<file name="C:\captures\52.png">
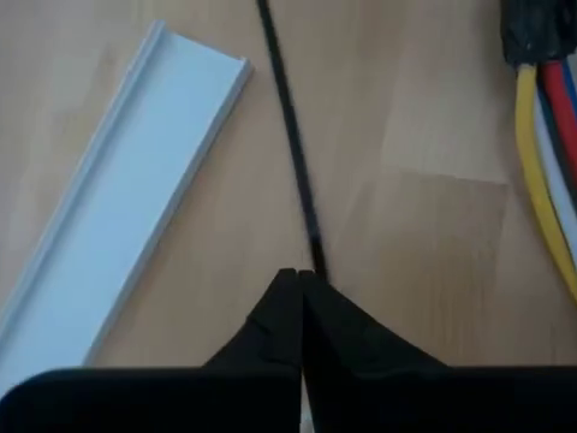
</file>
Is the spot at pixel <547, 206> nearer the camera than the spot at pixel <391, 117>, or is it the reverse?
the spot at pixel <547, 206>
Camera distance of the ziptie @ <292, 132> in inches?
5.7 inches
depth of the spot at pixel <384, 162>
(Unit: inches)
5.3 inches
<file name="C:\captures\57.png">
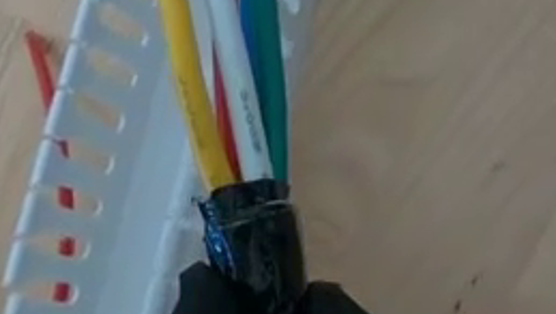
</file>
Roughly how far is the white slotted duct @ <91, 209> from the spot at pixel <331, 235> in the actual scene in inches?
3.1 inches
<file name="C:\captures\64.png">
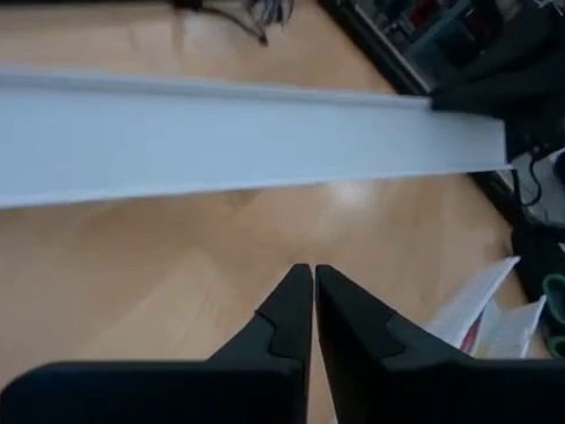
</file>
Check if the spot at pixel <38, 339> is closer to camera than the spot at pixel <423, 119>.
yes
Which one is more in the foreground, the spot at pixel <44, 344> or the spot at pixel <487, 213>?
the spot at pixel <44, 344>
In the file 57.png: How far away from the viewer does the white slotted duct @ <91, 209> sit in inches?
8.8 inches
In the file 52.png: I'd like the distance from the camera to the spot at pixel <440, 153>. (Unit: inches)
5.2 inches
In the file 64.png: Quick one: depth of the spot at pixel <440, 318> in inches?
12.6 inches
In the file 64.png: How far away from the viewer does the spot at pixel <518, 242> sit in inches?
20.8 inches
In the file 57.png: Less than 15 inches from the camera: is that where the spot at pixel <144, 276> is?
yes
